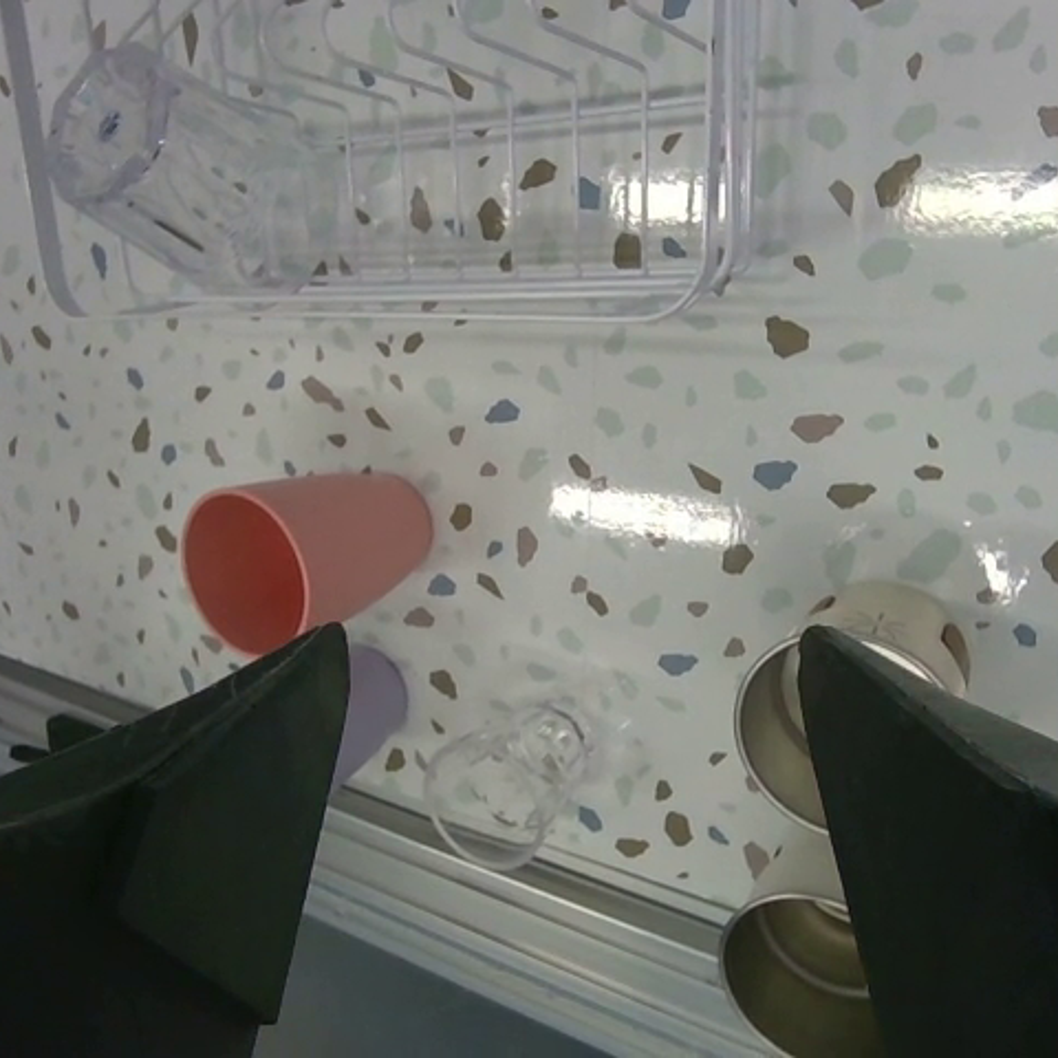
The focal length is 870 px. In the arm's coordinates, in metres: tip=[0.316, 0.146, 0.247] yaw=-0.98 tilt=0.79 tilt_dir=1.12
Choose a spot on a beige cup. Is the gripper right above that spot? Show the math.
Beige cup: at (902, 622)
Spot straight below the gripper: (842, 476)
Gap right in the image ~ 0.033 m
Gap up in the image ~ -0.044 m
Image right, in the arm's axes = (cos(yaw), sin(yaw)) = (cos(-0.98), sin(-0.98)) = (0.557, -0.830)
Image up, in the arm's axes = (-sin(yaw), cos(yaw)) = (0.830, 0.557)
Move = gap right * image right + gap up * image up = 0.033 * (0.557, -0.830) + (-0.044) * (0.830, 0.557) = (-0.018, -0.052) m
Target = tip + move = (0.316, 0.146) + (-0.018, -0.052) = (0.298, 0.094) m
Distance to move = sqrt((-0.018)**2 + (-0.052)**2) = 0.055 m
Lined up (within 0.02 m)? 0.055 >= 0.02, so no
